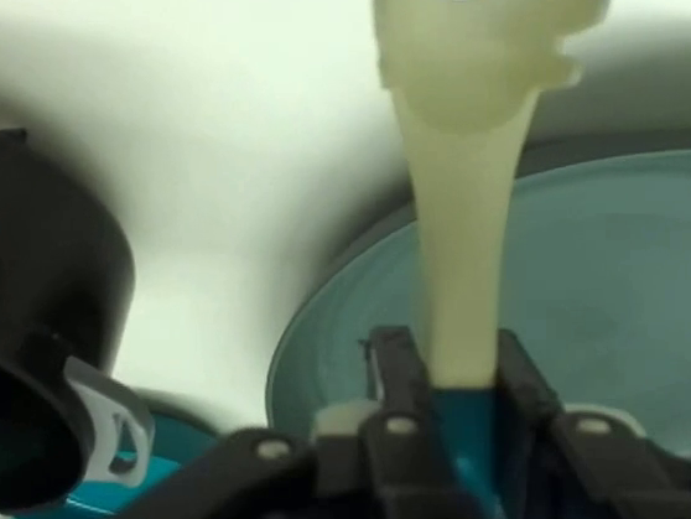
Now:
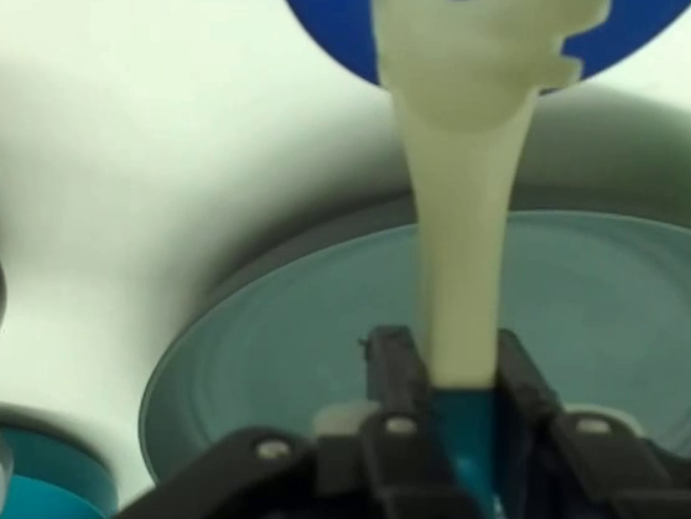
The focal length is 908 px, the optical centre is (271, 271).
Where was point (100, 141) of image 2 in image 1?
[220, 118]
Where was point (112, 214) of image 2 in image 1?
[232, 191]
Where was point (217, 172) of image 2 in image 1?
[334, 141]
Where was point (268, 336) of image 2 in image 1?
[388, 306]
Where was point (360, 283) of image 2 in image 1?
hidden
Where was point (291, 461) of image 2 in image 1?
on the gripper
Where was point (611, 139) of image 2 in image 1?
out of view
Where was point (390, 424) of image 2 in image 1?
on the gripper
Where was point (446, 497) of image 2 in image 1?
on the gripper
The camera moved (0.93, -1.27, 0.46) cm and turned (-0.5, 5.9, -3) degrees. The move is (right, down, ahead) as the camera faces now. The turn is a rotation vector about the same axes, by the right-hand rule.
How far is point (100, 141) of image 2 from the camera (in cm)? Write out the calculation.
In image 1: (220, 118)
Lens distortion: small
Without the rotation = (220, 118) rotated by (0.5, -5.9, 3) degrees = (134, 103)
Disparity in y = 103 - 141 = -38 px
Pixels from centre = 103 - 271 = -168 px
Depth = (focal length · move down - pixels from centre · move ahead) / disparity = (908 · (-1.27) - (-168) · 0.46) / (-38) = (-1153.16 - (-77.28)) / (-38) = -1075.88 / (-38) = 28.3 cm
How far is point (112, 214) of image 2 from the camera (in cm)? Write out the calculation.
In image 1: (232, 191)
Lens distortion: small
Without the rotation = (232, 191) rotated by (0.5, -5.9, 3) degrees = (142, 178)
Disparity in y = 178 - 214 = -36 px
Pixels from centre = 178 - 271 = -93 px
Depth = (focal length · move down - pixels from centre · move ahead) / disparity = (908 · (-1.27) - (-93) · 0.46) / (-36) = (-1153.16 - (-42.78)) / (-36) = -1110.38 / (-36) = 30.8 cm
